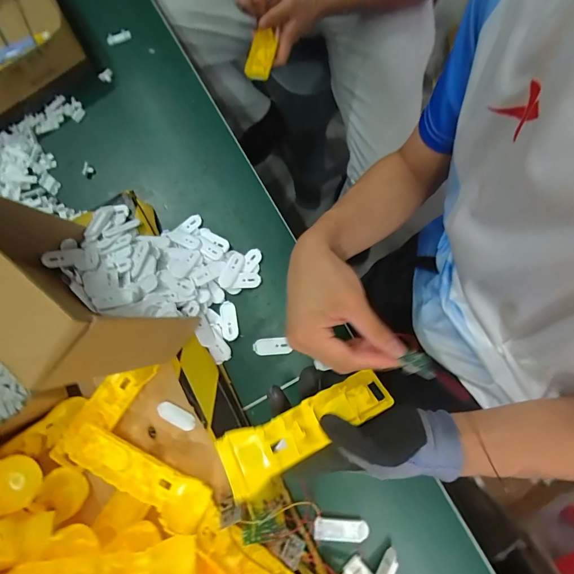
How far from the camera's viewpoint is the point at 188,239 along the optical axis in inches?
17.41

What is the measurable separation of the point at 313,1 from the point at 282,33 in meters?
0.072

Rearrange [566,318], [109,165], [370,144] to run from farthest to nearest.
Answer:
[370,144] > [109,165] > [566,318]

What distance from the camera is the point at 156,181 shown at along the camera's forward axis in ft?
1.564

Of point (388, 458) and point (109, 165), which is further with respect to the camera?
point (109, 165)

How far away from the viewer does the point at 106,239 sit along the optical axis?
42.6 cm

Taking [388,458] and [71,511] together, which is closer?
[388,458]

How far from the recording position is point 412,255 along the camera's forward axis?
21.03 inches

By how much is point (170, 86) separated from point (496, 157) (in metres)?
0.466

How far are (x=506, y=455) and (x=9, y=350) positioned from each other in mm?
420

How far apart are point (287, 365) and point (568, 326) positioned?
27.7 centimetres

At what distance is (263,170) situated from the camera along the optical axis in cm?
124.3

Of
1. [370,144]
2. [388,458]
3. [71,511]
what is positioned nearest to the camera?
[388,458]

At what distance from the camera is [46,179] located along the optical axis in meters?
0.490

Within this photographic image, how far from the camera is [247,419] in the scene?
408mm

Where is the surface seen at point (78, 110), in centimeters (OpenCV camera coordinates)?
(-31.2, -26.3, 50.4)

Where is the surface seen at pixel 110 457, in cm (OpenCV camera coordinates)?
(-19.7, 19.0, 37.7)

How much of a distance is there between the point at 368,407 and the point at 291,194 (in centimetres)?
110.3

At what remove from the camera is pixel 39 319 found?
22.9 centimetres

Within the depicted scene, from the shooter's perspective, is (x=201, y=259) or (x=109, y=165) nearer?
(x=201, y=259)

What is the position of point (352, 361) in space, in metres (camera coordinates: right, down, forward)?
(0.053, 0.060, 0.275)

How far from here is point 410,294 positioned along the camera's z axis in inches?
20.06

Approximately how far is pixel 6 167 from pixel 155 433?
0.442 metres
